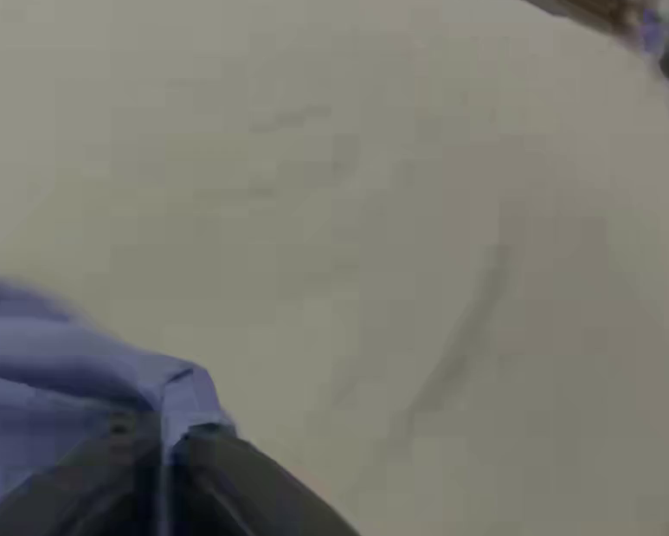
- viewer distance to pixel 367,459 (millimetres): 240
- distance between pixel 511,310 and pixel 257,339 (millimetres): 178
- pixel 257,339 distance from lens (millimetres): 265
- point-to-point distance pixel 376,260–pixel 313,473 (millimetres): 147
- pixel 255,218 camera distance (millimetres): 322
